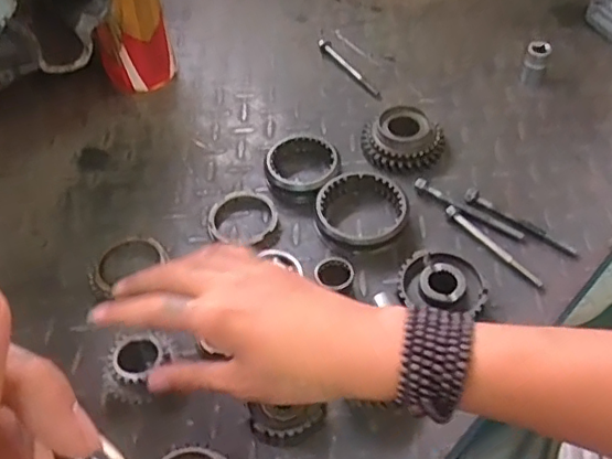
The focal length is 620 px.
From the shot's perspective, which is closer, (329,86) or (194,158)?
(194,158)

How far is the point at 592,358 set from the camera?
34.1 centimetres

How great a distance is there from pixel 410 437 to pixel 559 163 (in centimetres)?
31.1

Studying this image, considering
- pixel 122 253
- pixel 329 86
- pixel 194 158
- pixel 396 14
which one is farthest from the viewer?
pixel 396 14

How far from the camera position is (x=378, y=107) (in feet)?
2.150

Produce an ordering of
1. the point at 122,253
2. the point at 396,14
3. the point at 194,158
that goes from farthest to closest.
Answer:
the point at 396,14
the point at 194,158
the point at 122,253

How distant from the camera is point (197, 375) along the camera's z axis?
15.50 inches

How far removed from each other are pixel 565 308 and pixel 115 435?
0.351 m

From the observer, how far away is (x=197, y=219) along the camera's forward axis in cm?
56.6

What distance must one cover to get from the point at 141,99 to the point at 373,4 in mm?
316

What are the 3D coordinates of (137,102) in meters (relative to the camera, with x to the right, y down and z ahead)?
(-0.183, -0.138, 0.674)

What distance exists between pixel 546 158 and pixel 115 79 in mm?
455

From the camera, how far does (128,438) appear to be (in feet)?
1.408

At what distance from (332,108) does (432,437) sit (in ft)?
1.182

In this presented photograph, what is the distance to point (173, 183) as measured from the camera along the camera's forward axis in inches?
23.31

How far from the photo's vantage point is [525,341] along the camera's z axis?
0.351m

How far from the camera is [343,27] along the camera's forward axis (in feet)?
2.473

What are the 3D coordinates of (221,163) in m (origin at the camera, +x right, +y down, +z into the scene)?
(-0.084, -0.065, 0.611)

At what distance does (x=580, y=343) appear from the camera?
0.345 m

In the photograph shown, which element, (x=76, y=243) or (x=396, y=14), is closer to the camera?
(x=76, y=243)

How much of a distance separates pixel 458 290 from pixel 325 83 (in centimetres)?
31.3

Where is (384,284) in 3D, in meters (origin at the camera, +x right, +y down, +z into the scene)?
(0.064, 0.045, 0.509)

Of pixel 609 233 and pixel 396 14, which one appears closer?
pixel 609 233
